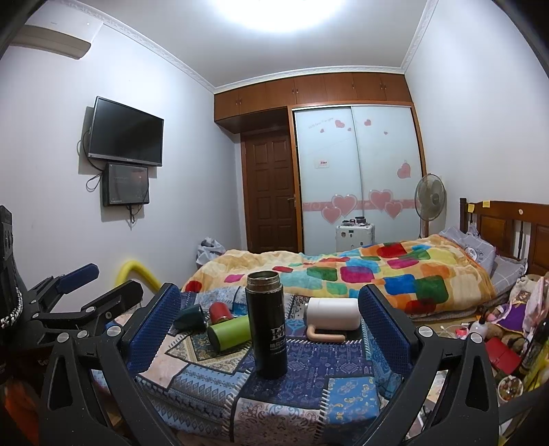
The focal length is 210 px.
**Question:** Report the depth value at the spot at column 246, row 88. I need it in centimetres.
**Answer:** around 234.5cm

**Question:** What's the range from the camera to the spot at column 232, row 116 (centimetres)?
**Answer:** around 245.5cm

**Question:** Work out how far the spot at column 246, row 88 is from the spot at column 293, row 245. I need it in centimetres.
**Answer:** around 229.9cm

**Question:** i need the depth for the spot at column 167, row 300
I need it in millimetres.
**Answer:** around 95mm

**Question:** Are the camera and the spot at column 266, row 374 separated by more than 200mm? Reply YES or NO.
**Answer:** YES

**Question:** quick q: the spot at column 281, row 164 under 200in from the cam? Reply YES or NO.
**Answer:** YES

